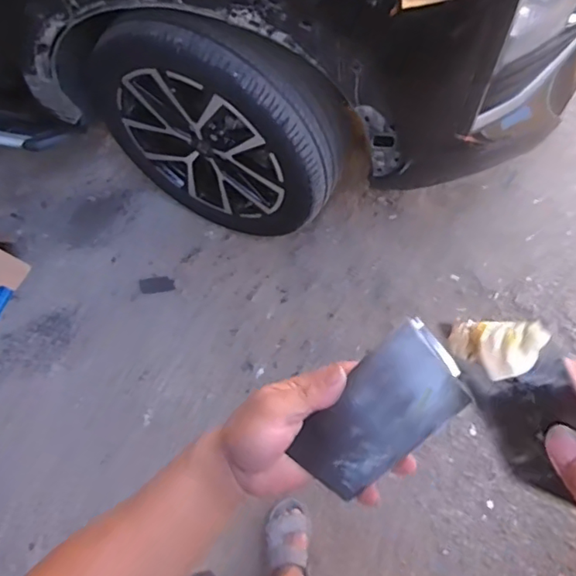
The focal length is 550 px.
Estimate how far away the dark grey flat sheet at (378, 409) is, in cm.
39.4
